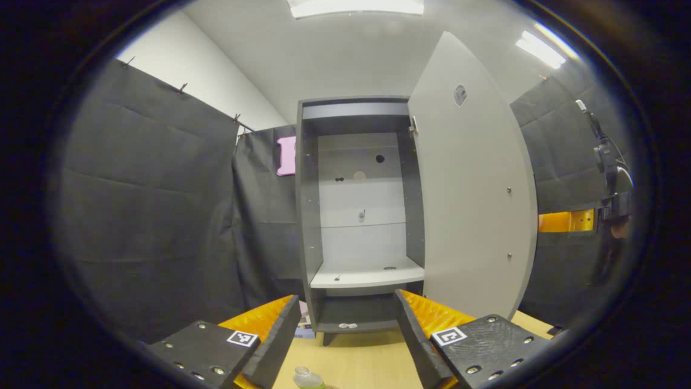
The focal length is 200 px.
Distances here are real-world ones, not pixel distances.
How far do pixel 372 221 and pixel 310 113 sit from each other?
0.570 meters

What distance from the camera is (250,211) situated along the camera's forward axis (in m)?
1.207

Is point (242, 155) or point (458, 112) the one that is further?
point (242, 155)

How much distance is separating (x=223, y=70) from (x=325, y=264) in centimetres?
246.9

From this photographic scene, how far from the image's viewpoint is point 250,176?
1.283 metres

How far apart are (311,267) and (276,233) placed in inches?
26.35

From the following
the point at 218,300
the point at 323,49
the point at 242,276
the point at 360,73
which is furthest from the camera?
the point at 360,73

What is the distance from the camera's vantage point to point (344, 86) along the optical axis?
243.7 cm

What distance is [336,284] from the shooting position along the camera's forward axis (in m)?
0.533

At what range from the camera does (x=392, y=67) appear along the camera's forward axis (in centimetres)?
195.3

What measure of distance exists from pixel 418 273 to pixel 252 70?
9.632 feet

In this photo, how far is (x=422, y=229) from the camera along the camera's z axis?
612 mm

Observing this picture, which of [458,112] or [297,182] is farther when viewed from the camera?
[297,182]

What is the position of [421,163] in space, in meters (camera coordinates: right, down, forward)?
(0.240, -0.111, 0.571)

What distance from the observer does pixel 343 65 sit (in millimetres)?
1968

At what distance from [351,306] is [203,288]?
0.883m

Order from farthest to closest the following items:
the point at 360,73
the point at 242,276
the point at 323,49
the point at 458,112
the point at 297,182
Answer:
the point at 360,73 > the point at 323,49 > the point at 242,276 > the point at 297,182 > the point at 458,112

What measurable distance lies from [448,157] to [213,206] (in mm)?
1299

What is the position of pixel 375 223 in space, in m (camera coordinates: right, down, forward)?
(0.136, 0.145, 0.842)

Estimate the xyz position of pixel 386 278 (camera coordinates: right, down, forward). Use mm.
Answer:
(131, 305, 553)

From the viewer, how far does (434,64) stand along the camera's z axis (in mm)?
362

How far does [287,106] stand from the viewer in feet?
9.517

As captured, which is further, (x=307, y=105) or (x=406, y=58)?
(x=406, y=58)
